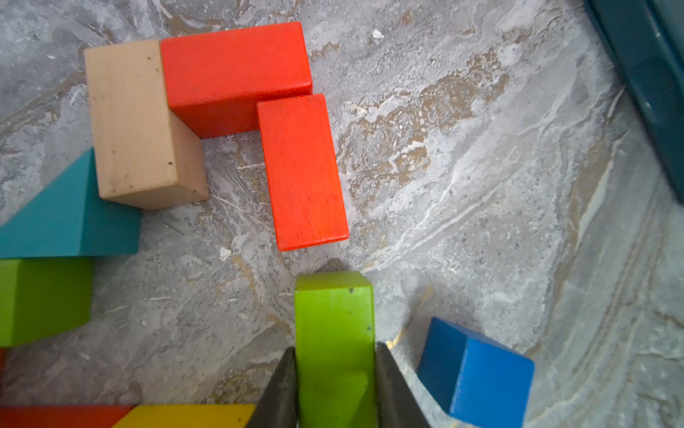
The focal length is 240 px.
Seen from the camera, the green block at <335, 326> lies at a depth of 3.5 inches.
The distance between the lens and the spot at pixel <165, 330> is 4.4 inches.
The actual distance between the green block at <335, 326> and the spot at pixel <165, 330> is close to 3.3 inches.
The red brick at <301, 171> appears at a camera distance of 3.8 inches.
From where the picture was taken, the spot at pixel <129, 158> is about 3.6 inches away.
Seen from the camera, the spot at pixel <211, 323> lies at a depth of 4.5 inches.
